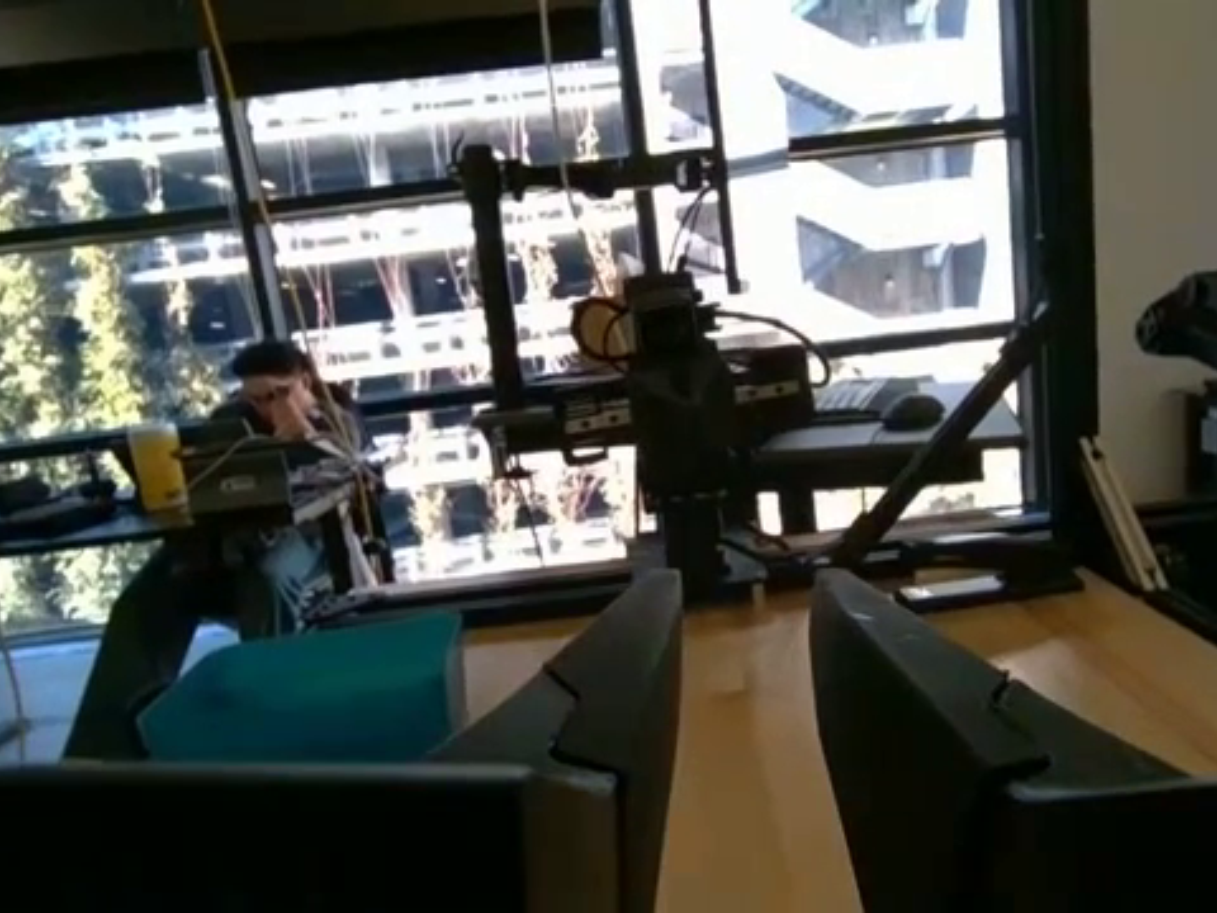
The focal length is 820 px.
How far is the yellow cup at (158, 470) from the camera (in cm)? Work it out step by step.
Real size ≈ 22.2 cm
Opposite edges: (151, 424), (165, 509)
Apparent size = √((165 - 151)² + (509 - 424)²) = 86 px
Depth = focal length · real size / apparent size = 820 · 22.2 / 86 = 211.7 cm
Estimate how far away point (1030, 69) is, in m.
0.746
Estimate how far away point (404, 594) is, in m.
0.852
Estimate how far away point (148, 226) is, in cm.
325.6
